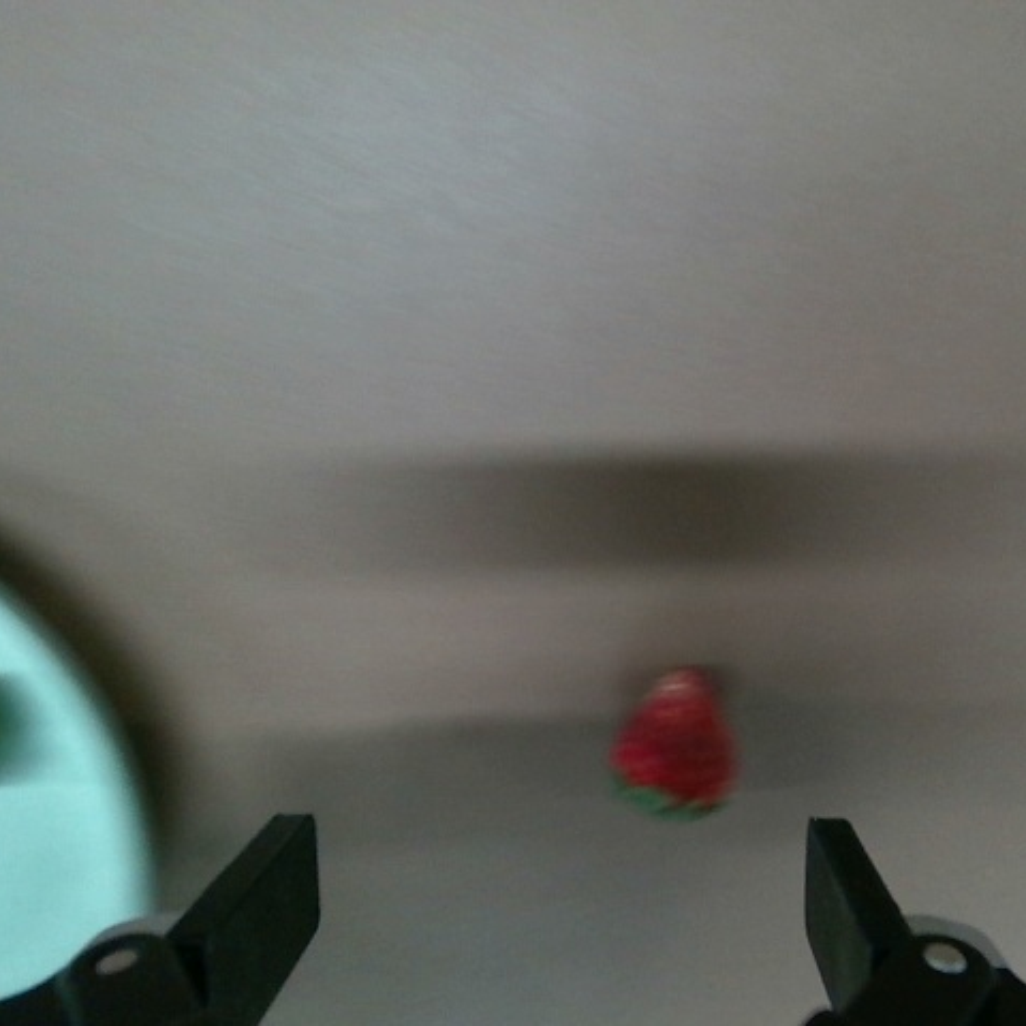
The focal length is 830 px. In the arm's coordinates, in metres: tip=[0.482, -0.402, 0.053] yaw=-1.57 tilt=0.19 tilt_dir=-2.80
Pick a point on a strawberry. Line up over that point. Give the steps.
Strawberry: at (674, 759)
Where the gripper would land: (562, 695)
Gap right in the image ~ 0.028 m
Gap up in the image ~ -0.008 m
Image right, in the arm's axes = (cos(yaw), sin(yaw)) = (cos(-1.57), sin(-1.57)) = (0.001, -1.000)
Image up, in the arm's axes = (-sin(yaw), cos(yaw)) = (1.000, 0.001)
Move = gap right * image right + gap up * image up = 0.028 * (0.001, -1.000) + (-0.008) * (1.000, 0.001) = (-0.008, -0.028) m
New position = tip + move = (0.482, -0.402) + (-0.008, -0.028) = (0.474, -0.430) m
Distance to move = sqrt((-0.008)**2 + (-0.028)**2) = 0.029 m
Lined up already (within 0.02 m)? 0.029 >= 0.02, so no
